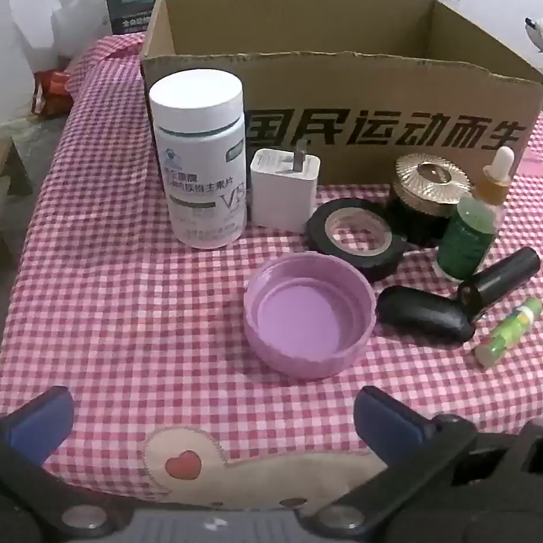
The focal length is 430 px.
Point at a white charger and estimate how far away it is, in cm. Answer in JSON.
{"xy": [283, 176], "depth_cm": 26.0}
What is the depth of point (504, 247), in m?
0.280
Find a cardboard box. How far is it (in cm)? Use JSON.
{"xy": [366, 74], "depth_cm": 24.5}
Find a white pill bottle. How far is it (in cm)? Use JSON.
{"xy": [198, 121], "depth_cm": 21.3}
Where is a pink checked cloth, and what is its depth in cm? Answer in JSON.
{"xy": [130, 318], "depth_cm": 25.8}
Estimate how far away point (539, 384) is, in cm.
21.0
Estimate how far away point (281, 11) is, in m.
0.390
